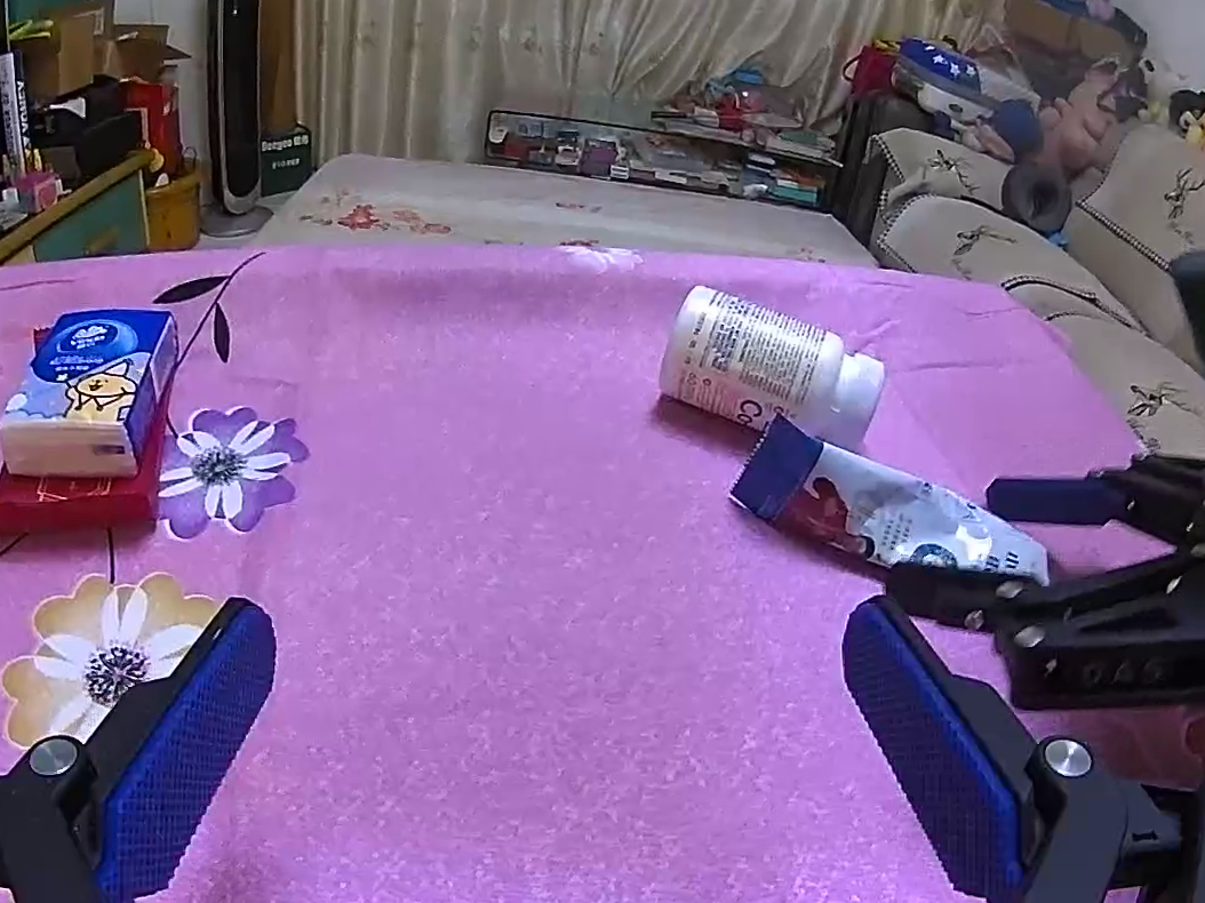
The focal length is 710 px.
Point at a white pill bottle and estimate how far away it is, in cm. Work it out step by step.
Location: (743, 361)
Endpoints: (751, 428), (792, 318)
Span in the image = √((792 - 751)² + (428 - 318)²) = 117 px
Actual span ≈ 4.5 cm
Depth = focal length × actual span / span in the image = 710 × 4.5 / 117 = 27.3 cm
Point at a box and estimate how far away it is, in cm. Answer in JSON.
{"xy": [84, 408], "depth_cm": 19.2}
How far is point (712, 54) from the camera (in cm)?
242.0
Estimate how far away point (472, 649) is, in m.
0.180
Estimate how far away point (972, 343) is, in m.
0.346
